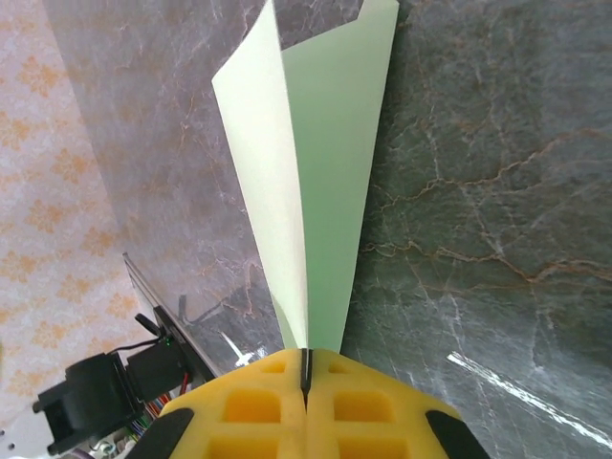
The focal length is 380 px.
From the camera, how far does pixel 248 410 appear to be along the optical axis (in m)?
0.072

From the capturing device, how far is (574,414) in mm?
86

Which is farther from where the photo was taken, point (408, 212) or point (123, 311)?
point (123, 311)

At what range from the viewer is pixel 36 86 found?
22.77 inches

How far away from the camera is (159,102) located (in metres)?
0.249

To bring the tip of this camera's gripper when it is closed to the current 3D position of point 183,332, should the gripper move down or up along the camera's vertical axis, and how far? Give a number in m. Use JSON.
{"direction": "down", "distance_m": 0.097}

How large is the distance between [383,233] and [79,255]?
0.711 metres

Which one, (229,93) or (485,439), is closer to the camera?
(485,439)

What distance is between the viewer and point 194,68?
0.614ft

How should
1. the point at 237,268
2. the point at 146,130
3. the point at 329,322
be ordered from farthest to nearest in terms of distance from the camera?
the point at 146,130, the point at 237,268, the point at 329,322

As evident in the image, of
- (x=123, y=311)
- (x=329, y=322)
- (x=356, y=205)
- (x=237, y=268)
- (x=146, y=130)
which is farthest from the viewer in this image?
(x=123, y=311)

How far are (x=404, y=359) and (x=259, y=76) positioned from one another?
11.4cm

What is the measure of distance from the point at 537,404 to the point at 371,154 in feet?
0.256

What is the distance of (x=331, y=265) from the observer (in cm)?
13.2

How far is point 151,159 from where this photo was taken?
0.313m

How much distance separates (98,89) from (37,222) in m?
0.352

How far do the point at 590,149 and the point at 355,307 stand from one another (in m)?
0.095

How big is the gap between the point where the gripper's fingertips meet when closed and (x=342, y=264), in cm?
4.5

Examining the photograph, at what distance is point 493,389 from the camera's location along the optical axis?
102 mm

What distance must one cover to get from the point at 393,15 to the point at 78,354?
0.834m

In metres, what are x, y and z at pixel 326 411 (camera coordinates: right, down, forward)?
(0.003, 0.031, 0.063)

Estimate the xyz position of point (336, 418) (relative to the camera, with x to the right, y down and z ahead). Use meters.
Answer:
(0.004, 0.032, 0.063)

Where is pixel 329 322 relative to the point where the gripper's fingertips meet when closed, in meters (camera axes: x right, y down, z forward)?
(0.007, 0.002, 0.051)

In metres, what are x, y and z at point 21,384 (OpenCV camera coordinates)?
(-0.519, 0.285, 0.668)

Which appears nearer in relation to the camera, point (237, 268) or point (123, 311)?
point (237, 268)

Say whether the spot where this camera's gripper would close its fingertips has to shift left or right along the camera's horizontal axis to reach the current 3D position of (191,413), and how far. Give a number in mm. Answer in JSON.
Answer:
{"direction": "left", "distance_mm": 20}

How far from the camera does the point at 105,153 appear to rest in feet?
1.635
